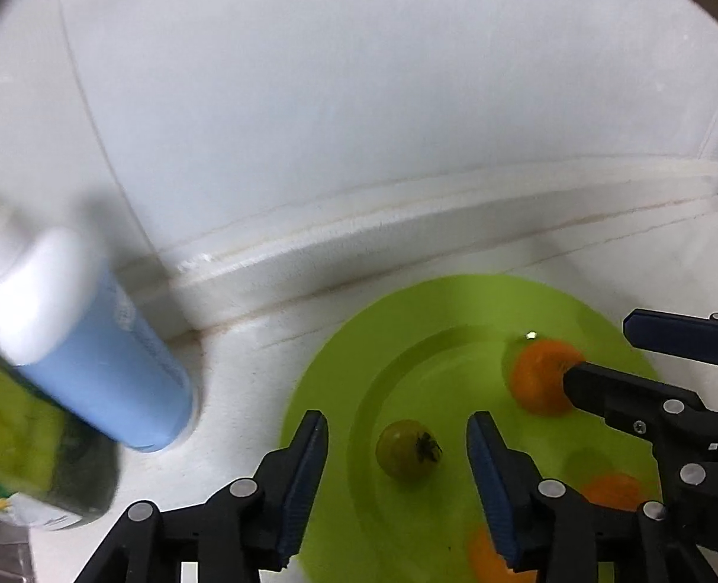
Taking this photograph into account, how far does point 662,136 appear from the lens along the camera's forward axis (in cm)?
25.1

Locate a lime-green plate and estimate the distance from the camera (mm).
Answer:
[331,399], 175 mm

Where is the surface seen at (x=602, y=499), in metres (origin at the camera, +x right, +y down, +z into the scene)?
(0.101, 0.086, 0.108)

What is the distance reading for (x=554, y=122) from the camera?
0.215 meters

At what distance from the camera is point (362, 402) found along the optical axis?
0.585 ft

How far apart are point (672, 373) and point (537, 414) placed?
4.96 inches

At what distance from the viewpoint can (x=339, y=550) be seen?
127 mm

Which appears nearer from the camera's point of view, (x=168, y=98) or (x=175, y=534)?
(x=175, y=534)

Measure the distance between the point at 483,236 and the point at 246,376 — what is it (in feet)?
0.632

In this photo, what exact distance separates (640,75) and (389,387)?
0.315 m

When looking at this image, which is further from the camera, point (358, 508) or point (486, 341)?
point (486, 341)

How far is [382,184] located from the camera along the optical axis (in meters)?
0.218

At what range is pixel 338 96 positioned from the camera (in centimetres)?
16.7

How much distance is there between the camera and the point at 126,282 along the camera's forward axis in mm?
195

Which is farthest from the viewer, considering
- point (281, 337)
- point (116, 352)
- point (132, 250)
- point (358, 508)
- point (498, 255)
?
point (498, 255)

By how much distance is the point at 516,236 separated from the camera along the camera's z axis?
270 millimetres

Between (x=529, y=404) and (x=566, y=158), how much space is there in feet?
0.664

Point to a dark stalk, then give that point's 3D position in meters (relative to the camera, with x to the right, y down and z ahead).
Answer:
(429, 449), at (0.029, 0.067, 0.142)

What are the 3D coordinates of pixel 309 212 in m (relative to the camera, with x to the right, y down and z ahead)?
(-0.030, -0.048, 0.214)
